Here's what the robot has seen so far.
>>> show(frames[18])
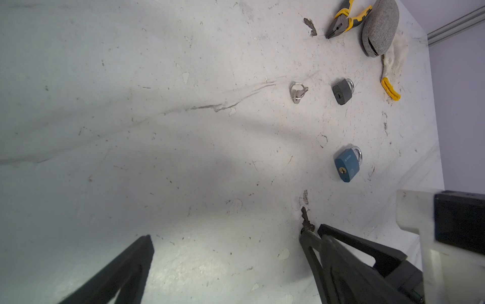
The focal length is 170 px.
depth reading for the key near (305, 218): 9 in.
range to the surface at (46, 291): 4 in.
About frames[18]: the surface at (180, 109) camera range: 6 in.
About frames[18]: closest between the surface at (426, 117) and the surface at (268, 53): The surface at (268, 53).
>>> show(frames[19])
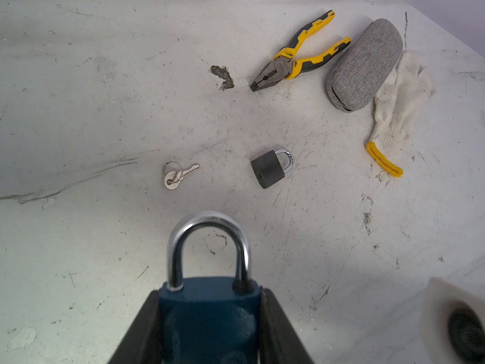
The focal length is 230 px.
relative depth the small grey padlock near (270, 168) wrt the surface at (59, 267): 4 in.
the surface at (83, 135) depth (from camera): 7 in.
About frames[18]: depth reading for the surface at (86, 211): 5 in.
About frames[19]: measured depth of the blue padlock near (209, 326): 3 in.
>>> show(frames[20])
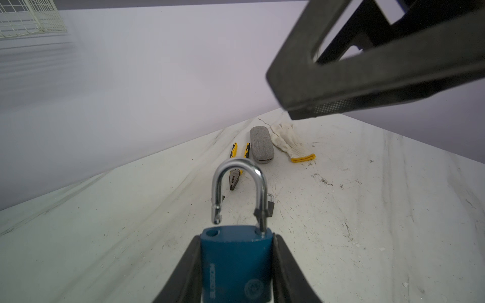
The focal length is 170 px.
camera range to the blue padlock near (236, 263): 3 in.
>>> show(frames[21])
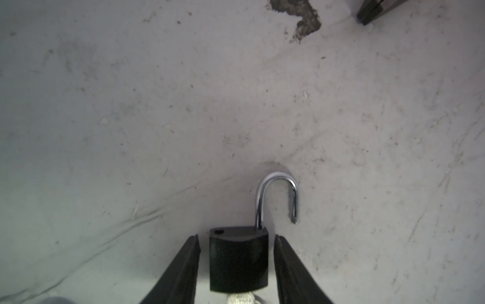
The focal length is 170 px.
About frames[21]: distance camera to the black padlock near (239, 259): 3 in.
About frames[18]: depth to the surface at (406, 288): 5 in.
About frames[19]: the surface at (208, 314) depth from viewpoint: 3 in.
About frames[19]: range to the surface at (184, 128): 9 in.
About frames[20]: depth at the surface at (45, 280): 11 in.
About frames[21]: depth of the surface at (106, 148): 4 in.
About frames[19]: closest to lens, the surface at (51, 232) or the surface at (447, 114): The surface at (51, 232).
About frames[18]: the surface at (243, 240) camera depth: 7 in.
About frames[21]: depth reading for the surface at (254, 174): 4 in.
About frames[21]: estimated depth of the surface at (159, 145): 4 in.
